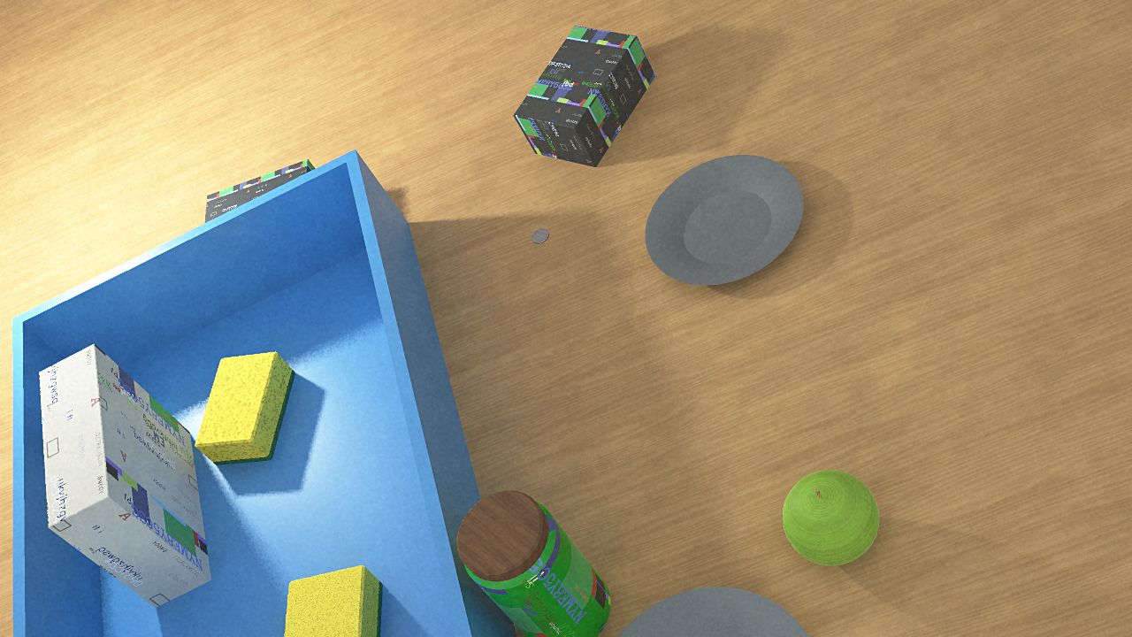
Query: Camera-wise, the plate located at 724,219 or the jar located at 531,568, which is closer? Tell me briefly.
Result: Pretty sure it's the jar.
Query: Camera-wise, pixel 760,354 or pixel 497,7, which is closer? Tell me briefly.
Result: Pretty sure it's pixel 760,354.
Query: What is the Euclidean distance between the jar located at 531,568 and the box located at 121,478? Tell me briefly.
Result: ~0.42m
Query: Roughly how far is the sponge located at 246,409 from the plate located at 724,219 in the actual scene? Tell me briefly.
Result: Looks like 0.50m.
